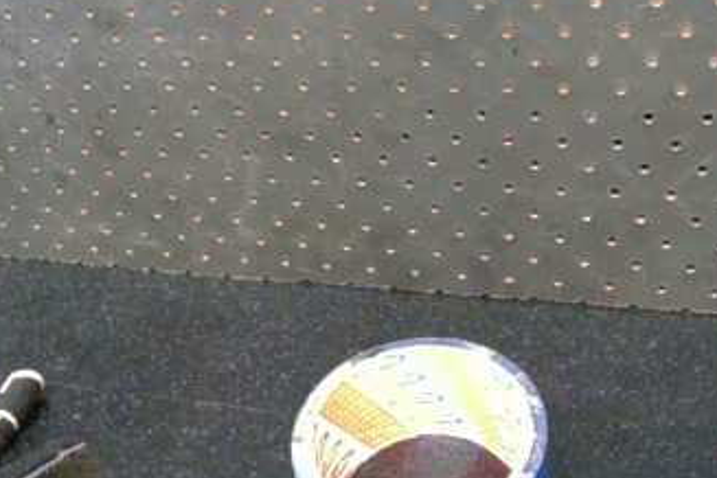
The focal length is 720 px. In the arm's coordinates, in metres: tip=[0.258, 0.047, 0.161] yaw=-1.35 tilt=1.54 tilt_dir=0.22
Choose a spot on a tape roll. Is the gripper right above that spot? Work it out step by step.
Tape roll: pixel (422, 474)
Going straight down, the gripper lands: below the image
Gap right in the image ≈ -0.016 m
Gap up in the image ≈ 0.132 m
Image right, in the arm's axes = (cos(yaw), sin(yaw)) = (cos(-1.35), sin(-1.35)) = (0.219, -0.976)
Image up, in the arm's axes = (-sin(yaw), cos(yaw)) = (0.976, 0.219)
Move = gap right · image right + gap up · image up = -0.016 · (0.219, -0.976) + 0.132 · (0.976, 0.219) = (0.125, 0.045) m
Goal = tip + move = (0.258, 0.047) + (0.125, 0.045) = (0.383, 0.092) m
Distance to move = √(0.125² + 0.045²) = 0.133 m
Lined up (within 0.02 m)? 0.133 ≥ 0.02, so no
